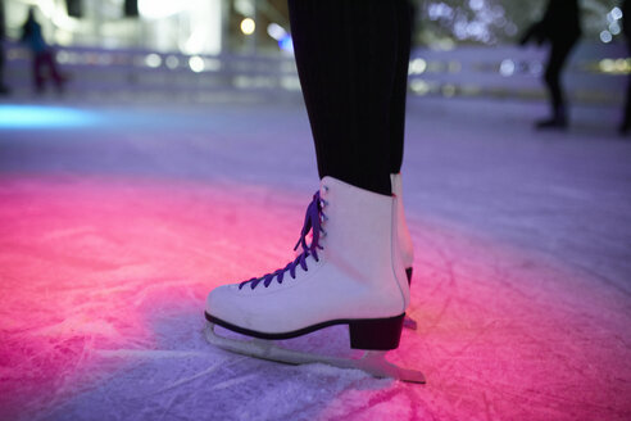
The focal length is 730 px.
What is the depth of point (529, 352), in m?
1.025
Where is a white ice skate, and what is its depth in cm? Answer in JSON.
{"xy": [326, 288], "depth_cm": 93.9}
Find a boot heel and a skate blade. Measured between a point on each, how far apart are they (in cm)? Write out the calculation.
Boot heel: pixel (376, 333), depth ≈ 93.4 cm
Skate blade: pixel (298, 358), depth ≈ 96.0 cm
Offset in the image plane ≈ 10.7 cm
Depth offset = 96.0 - 93.4 = 2.6 cm
Straight-line distance = √(offset in the image plane² + depth offset²) = √(10.7² + 2.6²) = 11.0 cm
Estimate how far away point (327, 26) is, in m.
0.883
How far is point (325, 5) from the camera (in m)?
0.880
